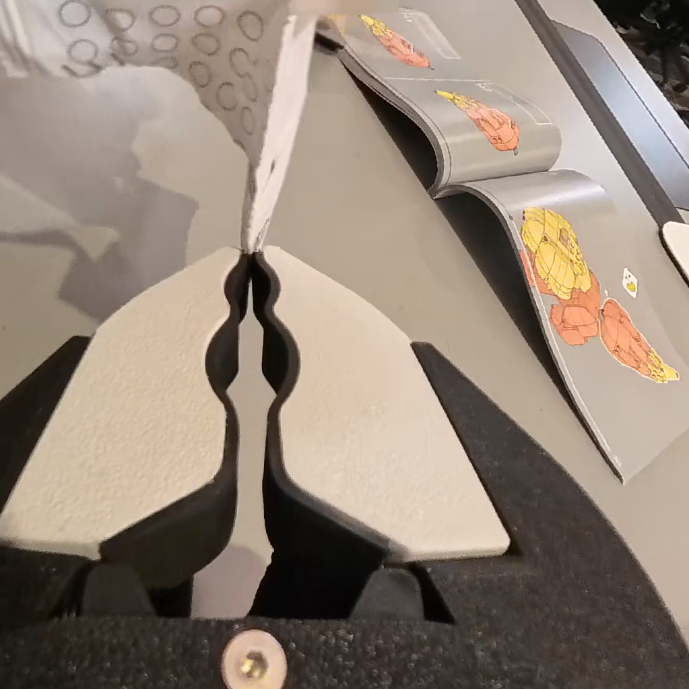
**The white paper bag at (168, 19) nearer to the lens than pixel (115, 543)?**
no

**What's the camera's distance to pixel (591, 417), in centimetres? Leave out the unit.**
31.0

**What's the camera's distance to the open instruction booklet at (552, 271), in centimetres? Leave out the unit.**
32.3

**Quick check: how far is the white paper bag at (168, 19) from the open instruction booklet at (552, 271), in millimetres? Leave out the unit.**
276

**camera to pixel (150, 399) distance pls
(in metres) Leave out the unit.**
0.081

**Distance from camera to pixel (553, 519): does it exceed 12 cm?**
no

